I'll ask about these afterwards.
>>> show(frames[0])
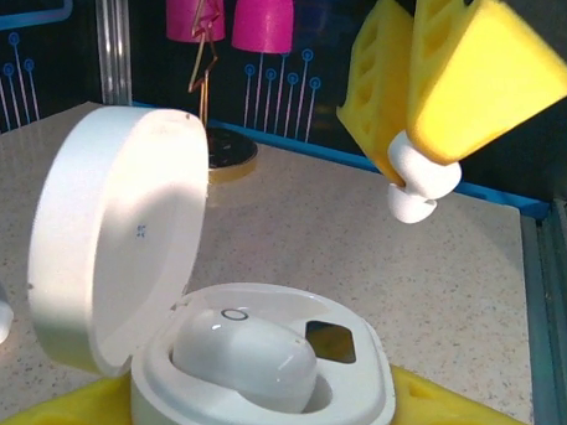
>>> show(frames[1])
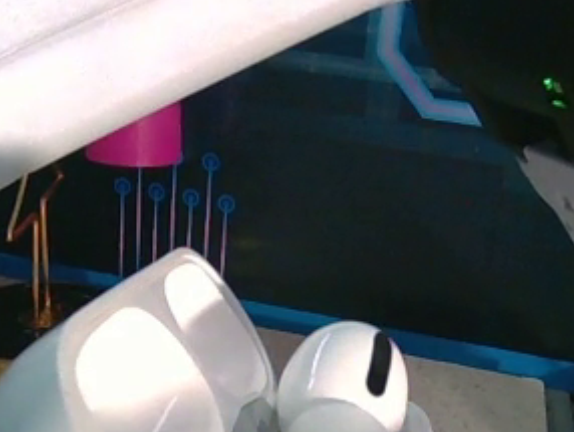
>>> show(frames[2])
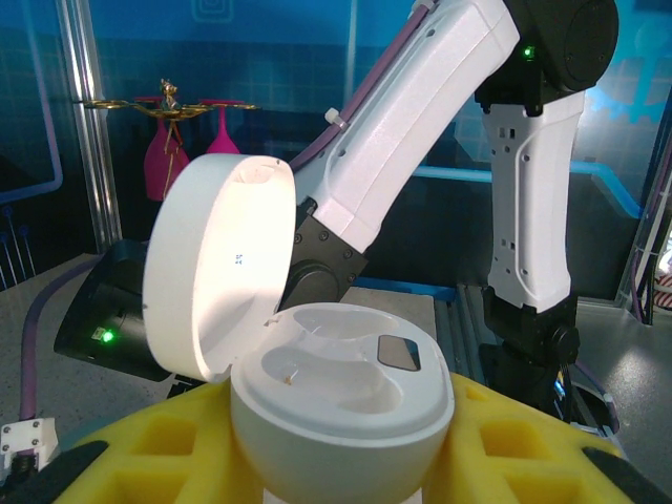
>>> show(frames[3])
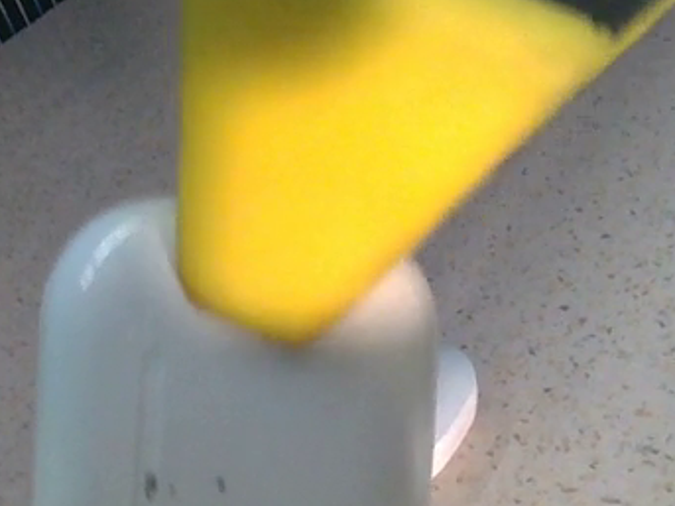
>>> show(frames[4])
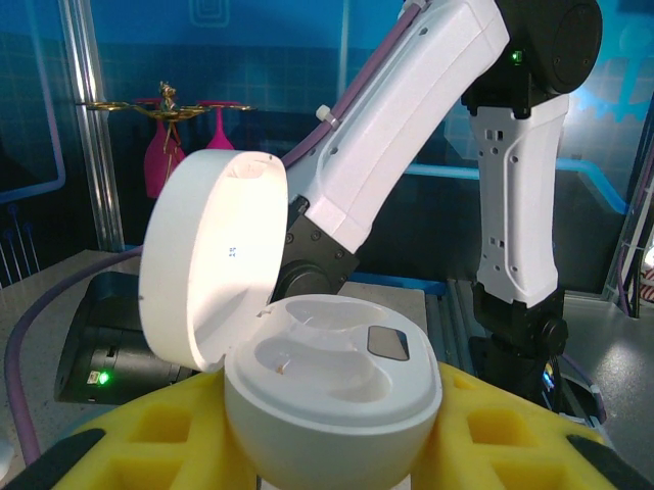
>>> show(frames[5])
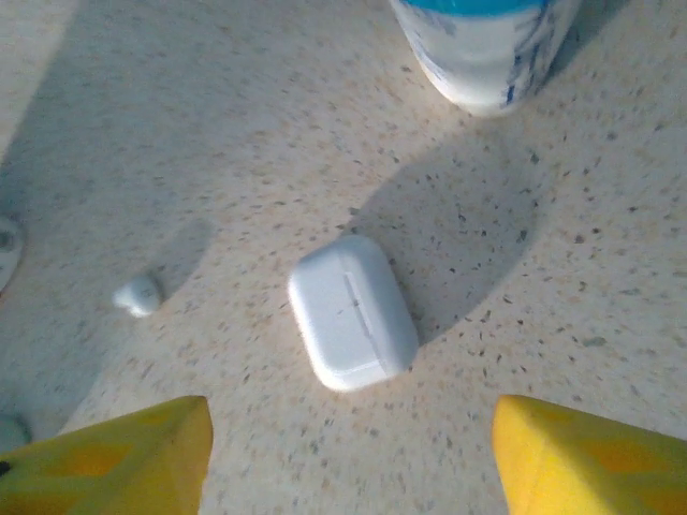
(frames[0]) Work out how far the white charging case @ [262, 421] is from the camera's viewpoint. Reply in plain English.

The white charging case @ [262, 421] is at a depth of 5.6 centimeters.

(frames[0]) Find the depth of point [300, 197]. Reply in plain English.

The depth of point [300, 197] is 60.7 centimeters.

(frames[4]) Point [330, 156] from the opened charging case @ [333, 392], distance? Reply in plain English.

The actual distance between point [330, 156] and the opened charging case @ [333, 392] is close to 19.3 centimeters.

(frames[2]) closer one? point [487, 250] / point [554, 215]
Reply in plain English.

Of point [487, 250] and point [554, 215], the camera is closer to point [554, 215].

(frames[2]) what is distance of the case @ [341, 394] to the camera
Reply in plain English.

Measured from the camera, the case @ [341, 394] is 7.4 centimeters away.

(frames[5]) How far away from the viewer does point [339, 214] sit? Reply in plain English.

The distance between the camera and point [339, 214] comes out to 19.4 centimeters.

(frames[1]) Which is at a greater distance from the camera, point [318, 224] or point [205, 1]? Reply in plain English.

Ranking point [318, 224] and point [205, 1] by depth, the farther comes out as point [318, 224].

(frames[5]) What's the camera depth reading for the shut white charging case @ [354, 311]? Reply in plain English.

The camera is separated from the shut white charging case @ [354, 311] by 16.3 centimeters.

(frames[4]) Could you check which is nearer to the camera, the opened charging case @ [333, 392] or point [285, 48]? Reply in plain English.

In the comparison between the opened charging case @ [333, 392] and point [285, 48], the closer to the camera is the opened charging case @ [333, 392].

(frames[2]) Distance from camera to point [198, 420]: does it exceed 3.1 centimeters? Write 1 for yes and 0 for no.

1

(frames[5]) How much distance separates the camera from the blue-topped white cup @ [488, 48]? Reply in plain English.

The depth of the blue-topped white cup @ [488, 48] is 11.9 centimeters.

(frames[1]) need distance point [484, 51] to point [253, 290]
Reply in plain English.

The vector from point [484, 51] to point [253, 290] has a length of 56.1 centimeters.

